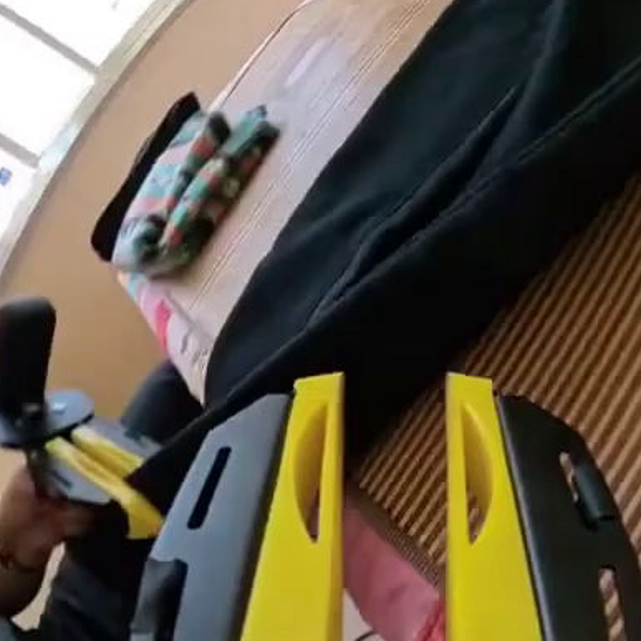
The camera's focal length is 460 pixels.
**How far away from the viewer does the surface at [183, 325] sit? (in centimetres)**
60.3 cm

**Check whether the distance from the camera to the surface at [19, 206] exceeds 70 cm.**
yes

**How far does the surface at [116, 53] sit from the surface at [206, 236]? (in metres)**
1.513 m

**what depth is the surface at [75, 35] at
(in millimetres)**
1589 mm

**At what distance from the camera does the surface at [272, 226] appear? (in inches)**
21.8 in

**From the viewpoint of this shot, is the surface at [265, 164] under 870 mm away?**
yes

